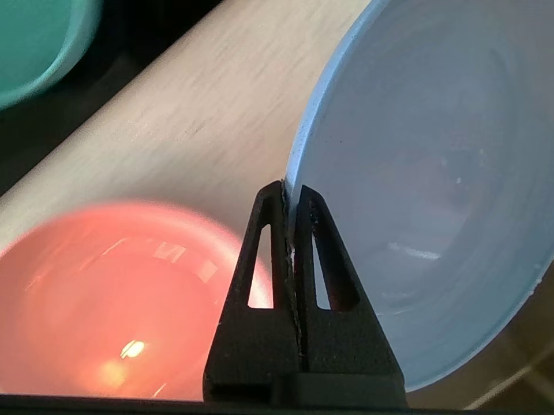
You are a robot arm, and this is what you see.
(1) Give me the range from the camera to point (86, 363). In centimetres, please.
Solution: around 27.9cm
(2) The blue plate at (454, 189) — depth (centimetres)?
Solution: around 20.0cm
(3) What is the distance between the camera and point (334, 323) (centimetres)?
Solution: around 8.0cm
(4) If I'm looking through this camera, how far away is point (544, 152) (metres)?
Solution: around 0.204m
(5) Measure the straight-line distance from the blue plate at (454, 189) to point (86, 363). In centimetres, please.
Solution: around 28.5cm
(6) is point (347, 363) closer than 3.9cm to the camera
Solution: no
